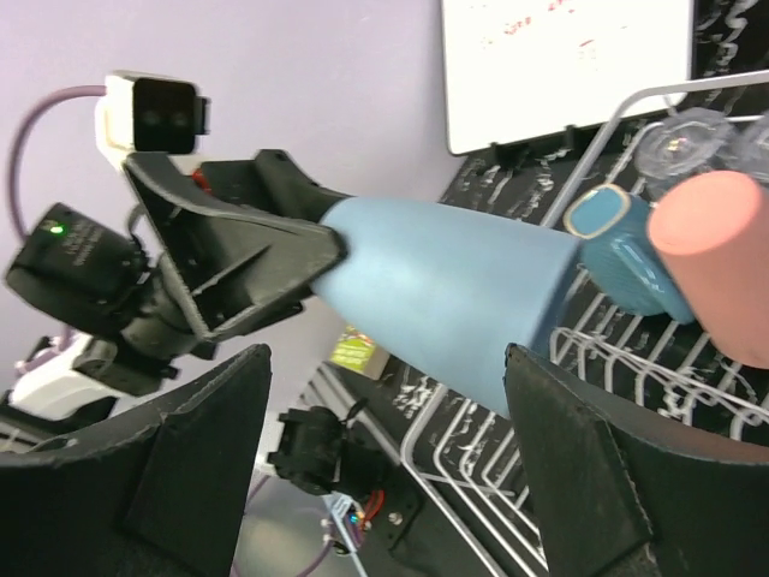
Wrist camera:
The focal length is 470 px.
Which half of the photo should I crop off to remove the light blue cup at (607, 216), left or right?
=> right
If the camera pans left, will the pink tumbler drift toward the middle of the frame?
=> no
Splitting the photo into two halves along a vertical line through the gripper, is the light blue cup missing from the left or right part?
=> left
